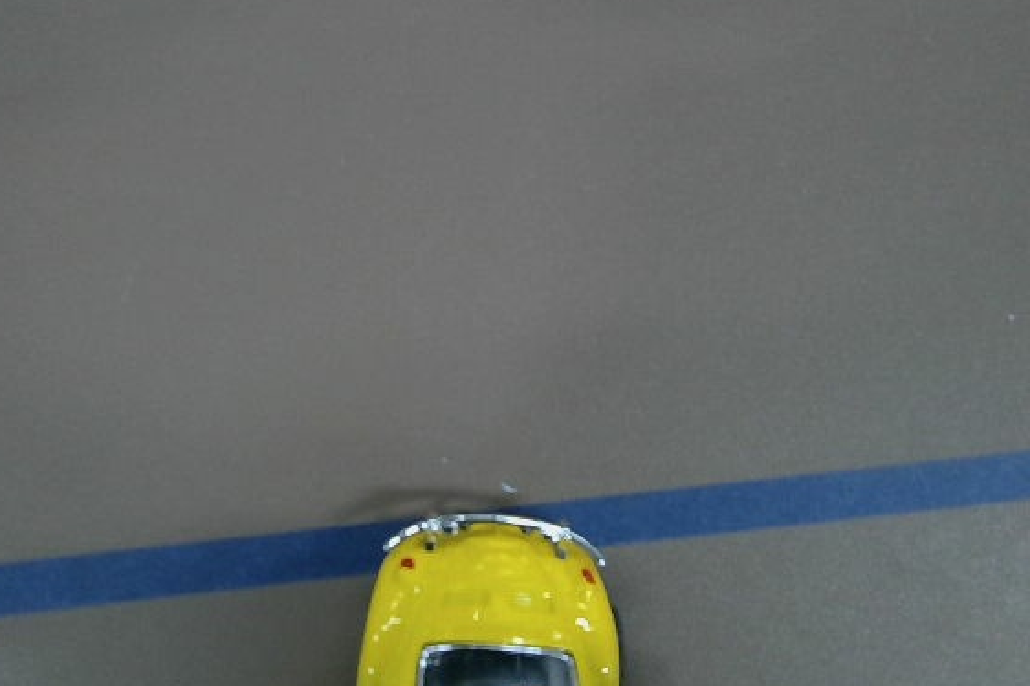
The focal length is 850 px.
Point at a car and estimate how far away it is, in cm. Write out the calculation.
Pixel: (486, 685)
Endpoints: (360, 653), (620, 653)
Size in the image = 620 − 360 = 260 px
Physical size ≈ 4.6 cm
Distance from the camera = focal length × physical size / size in the image = 850 × 4.6 / 260 = 15.0 cm
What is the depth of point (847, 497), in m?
0.186
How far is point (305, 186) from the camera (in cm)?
18.6
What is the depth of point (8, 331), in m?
0.181
